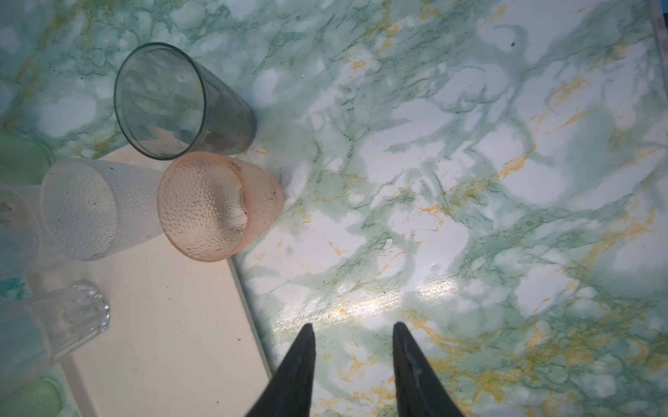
Input: In the actual world, the spot at (159, 404) is how far from the tray near (162, 325)? Answer in a sentence.
Output: A string stretched from the spot at (159, 404) to the tray near (162, 325) would measure 0.098 metres.
Input: In the actual world, the spot at (220, 386) is how far from the spot at (240, 319)? Answer in a sentence.
Output: A string stretched from the spot at (220, 386) to the spot at (240, 319) would measure 0.086 metres.
Input: In the actual world, the spot at (206, 239) is how far from the spot at (469, 388)? Answer in a sentence.
Output: A string stretched from the spot at (206, 239) to the spot at (469, 388) would measure 0.276 metres.
Input: In the actual world, the spot at (191, 37) is how far from the spot at (498, 19)? Answer in a sentence.
Output: A string stretched from the spot at (191, 37) to the spot at (498, 19) would measure 0.286 metres.
